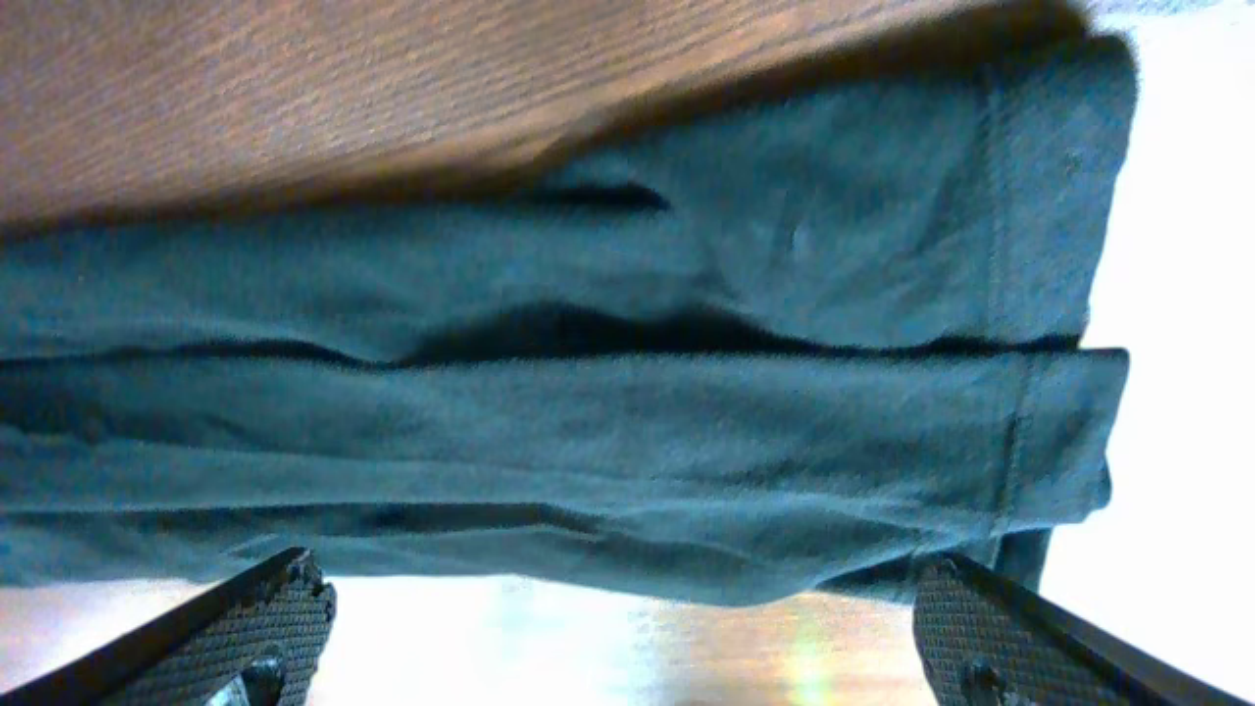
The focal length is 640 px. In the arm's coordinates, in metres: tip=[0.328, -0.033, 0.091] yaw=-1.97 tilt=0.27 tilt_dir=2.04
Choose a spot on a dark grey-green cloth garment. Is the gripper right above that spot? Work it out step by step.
Dark grey-green cloth garment: pixel (699, 375)
Spot straight below the gripper: (686, 275)
Gap right in the picture ≈ 0.006 m
Gap up in the picture ≈ -0.028 m
Picture right, in the arm's axes = (cos(yaw), sin(yaw)) = (cos(-1.97), sin(-1.97)) = (-0.389, -0.921)
Picture up, in the arm's axes = (-sin(yaw), cos(yaw)) = (0.921, -0.389)
Move = gap right · picture right + gap up · picture up = 0.006 · (-0.389, -0.921) + (-0.028) · (0.921, -0.389) = (-0.028, 0.005) m
Target = tip + move = (0.328, -0.033) + (-0.028, 0.005) = (0.300, -0.028) m
Distance to move = √((-0.028)² + 0.005²) = 0.028 m
Lined up (within 0.02 m)? 0.028 ≥ 0.02, so no
